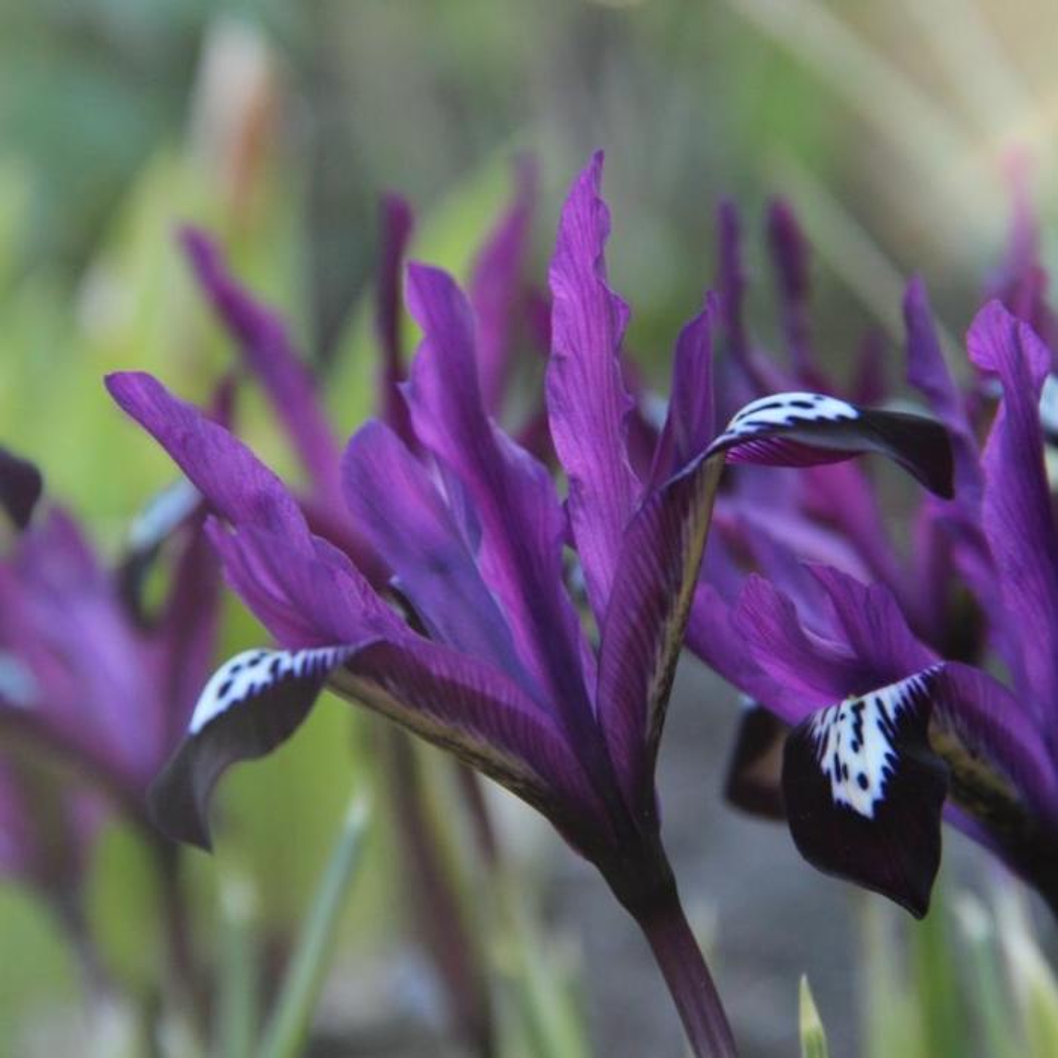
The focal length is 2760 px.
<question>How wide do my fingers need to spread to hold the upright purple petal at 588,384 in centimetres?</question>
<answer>0.6 centimeters</answer>
